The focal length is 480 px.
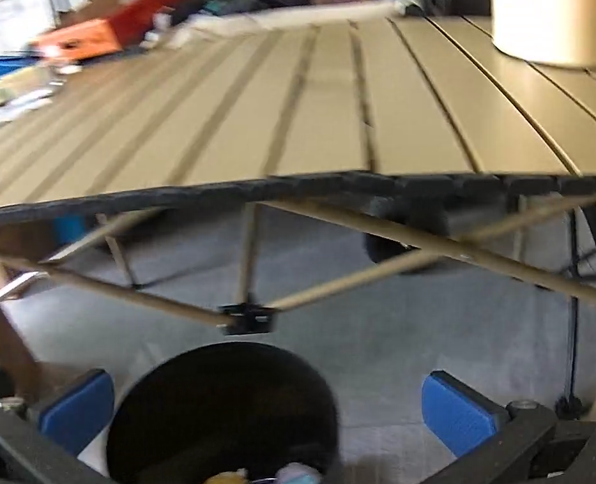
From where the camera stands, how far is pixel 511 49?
44.1 cm

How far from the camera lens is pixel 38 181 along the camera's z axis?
0.337m

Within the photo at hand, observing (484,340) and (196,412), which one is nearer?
(196,412)

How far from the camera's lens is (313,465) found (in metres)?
0.546

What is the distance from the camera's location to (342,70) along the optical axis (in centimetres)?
45.4

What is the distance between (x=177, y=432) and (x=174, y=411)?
31 millimetres

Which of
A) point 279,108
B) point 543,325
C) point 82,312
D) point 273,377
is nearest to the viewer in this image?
point 279,108

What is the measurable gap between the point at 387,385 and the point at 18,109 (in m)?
0.731

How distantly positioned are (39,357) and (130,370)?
0.240 m

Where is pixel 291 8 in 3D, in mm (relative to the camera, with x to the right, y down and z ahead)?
(-7, -406, 756)

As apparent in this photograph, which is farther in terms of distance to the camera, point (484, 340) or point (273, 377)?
point (484, 340)

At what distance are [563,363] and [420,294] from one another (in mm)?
313

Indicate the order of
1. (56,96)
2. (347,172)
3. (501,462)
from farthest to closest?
(56,96) > (347,172) > (501,462)

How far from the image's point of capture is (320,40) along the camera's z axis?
1.968 feet

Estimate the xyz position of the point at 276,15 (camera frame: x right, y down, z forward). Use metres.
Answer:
(-0.031, -0.384, 0.741)

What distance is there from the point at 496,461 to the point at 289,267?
37.74 inches

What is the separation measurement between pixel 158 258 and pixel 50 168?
2.588ft

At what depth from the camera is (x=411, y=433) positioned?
65.2cm

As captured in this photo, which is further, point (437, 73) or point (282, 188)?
point (437, 73)

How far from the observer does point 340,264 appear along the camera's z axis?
1.011 metres

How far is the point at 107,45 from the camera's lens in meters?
0.800

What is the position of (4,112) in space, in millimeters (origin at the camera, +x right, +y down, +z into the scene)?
(-460, -211, 627)

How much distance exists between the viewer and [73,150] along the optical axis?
383 mm
